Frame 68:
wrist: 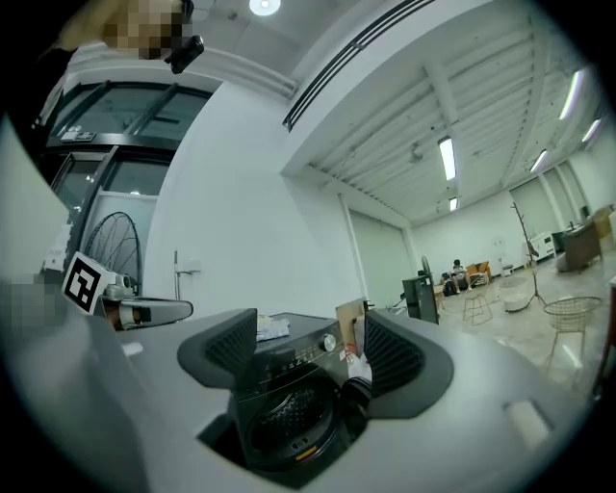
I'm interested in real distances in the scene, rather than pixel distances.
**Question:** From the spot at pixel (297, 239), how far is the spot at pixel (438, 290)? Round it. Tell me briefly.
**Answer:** Around 4.0 m, point to point.

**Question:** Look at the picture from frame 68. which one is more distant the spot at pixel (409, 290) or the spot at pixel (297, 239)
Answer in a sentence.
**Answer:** I think the spot at pixel (409, 290).

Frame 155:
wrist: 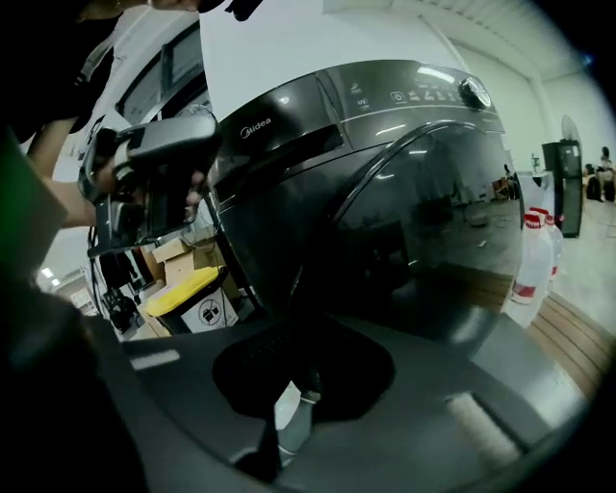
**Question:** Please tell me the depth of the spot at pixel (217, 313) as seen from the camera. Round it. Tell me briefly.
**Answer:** Looks like 0.6 m.

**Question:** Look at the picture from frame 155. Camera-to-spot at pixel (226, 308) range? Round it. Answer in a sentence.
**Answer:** Its depth is about 0.6 m.

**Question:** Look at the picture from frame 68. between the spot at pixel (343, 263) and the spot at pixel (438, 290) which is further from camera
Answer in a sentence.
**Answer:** The spot at pixel (438, 290) is farther.

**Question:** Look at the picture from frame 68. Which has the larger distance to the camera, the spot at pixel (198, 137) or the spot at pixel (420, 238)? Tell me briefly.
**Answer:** The spot at pixel (420, 238), by depth.

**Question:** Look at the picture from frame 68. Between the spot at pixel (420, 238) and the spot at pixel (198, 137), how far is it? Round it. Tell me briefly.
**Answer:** approx 6.6 m

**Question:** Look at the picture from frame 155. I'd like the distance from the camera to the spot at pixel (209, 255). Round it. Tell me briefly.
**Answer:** About 1.1 m from the camera.

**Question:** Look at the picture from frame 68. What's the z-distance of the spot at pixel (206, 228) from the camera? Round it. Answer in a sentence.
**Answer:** The depth is 1.0 m.

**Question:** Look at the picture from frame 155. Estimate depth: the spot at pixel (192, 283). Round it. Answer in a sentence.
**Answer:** Its depth is about 0.6 m.

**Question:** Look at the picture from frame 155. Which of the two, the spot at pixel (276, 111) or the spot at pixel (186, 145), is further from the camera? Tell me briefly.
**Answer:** The spot at pixel (276, 111), by depth.

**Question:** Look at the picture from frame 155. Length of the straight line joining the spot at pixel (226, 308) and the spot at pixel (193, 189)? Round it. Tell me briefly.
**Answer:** Close to 0.7 m.

